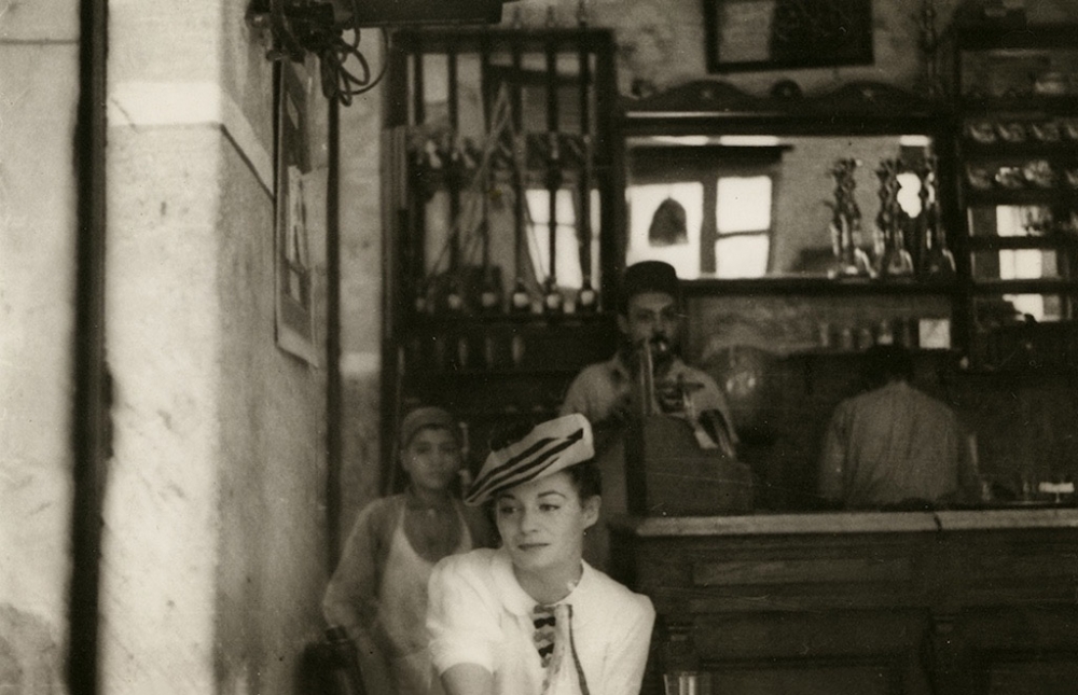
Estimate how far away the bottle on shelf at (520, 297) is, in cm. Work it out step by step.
Edges: (520, 278), (519, 312)
True size ≈ 15.6 cm
Size in the image = √((520 − 519)² + (312 − 278)²) = 34 px
Focal length ≈ 1150 px
Distance from the camera = focal length × true size / size in the image = 1150 × 15.6 / 34 = 527.6 cm
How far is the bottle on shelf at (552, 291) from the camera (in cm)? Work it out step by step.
Edges: (553, 275), (553, 312)
True size ≈ 17.1 cm
Size in the image = 312 − 275 = 37 px
Distance from the camera = focal length × true size / size in the image = 1150 × 17.1 / 37 = 531.5 cm
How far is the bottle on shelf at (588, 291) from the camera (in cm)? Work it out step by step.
Edges: (587, 275), (585, 312)
True size ≈ 17.1 cm
Size in the image = √((587 − 585)² + (312 − 275)²) = 37 px
Distance from the camera = focal length × true size / size in the image = 1150 × 17.1 / 37 = 531.5 cm
